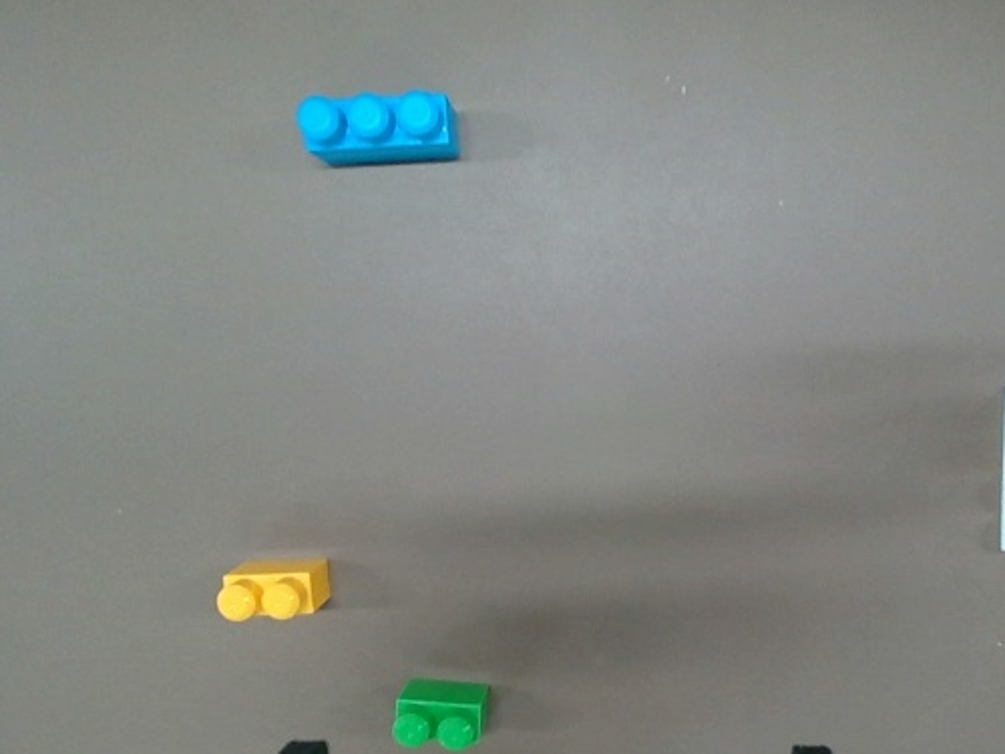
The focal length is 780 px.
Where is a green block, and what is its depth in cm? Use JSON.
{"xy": [435, 708], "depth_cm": 57.0}
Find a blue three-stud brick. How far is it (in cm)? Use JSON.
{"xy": [368, 127], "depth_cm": 49.6}
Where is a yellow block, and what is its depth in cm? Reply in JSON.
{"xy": [288, 588], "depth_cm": 54.7}
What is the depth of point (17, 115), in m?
0.535
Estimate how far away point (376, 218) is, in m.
0.551
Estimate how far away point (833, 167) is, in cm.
54.9
